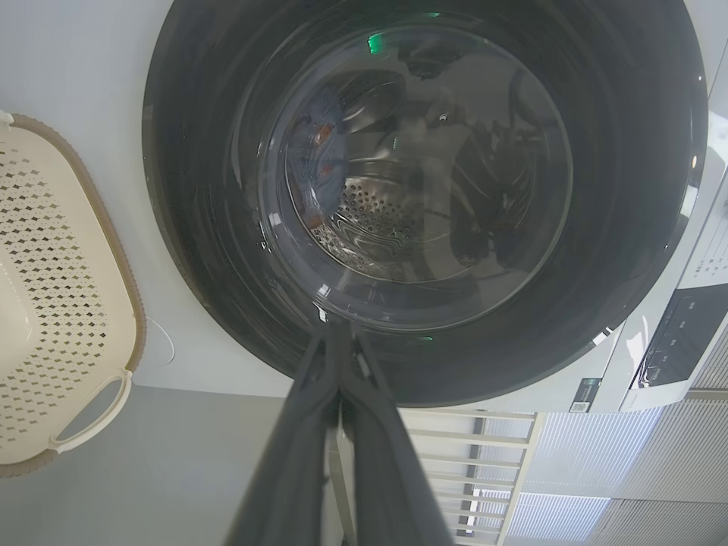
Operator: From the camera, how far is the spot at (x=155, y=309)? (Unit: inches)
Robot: 18.5
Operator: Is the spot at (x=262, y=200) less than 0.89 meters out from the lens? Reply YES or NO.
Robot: YES
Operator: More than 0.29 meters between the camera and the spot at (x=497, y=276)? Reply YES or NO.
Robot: YES
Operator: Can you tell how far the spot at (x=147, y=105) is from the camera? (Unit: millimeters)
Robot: 298
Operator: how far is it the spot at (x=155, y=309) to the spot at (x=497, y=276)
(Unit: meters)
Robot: 0.420
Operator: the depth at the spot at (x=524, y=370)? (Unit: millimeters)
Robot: 387
